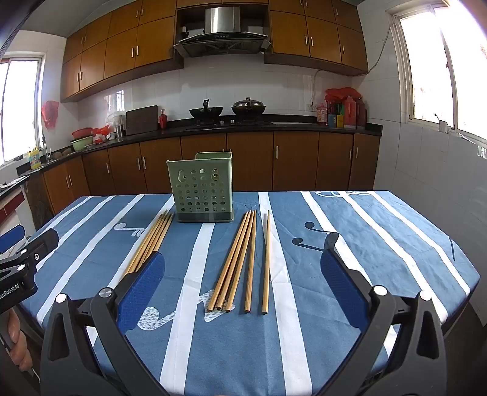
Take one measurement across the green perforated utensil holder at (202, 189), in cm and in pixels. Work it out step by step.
Real size ≈ 12.6 cm
Opposite edges: (171, 188), (232, 186)
Apparent size = √((232 - 171)² + (188 - 186)²) = 61 px
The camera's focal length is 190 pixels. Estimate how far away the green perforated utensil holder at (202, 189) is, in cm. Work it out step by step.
Distance = focal length × real size / apparent size = 190 × 12.6 / 61 = 39.2 cm
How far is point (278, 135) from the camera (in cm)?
141.4
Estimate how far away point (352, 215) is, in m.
0.404
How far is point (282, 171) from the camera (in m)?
1.535
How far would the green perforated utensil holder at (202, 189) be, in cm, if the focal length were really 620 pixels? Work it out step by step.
Distance = focal length × real size / apparent size = 620 × 12.6 / 61 = 128.1 cm
